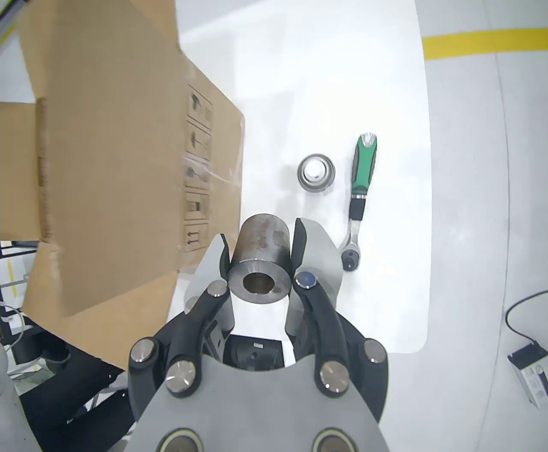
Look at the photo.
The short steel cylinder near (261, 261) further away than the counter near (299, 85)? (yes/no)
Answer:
no
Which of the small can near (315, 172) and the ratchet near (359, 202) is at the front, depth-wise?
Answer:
the small can
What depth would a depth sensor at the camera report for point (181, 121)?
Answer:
about 21.1cm
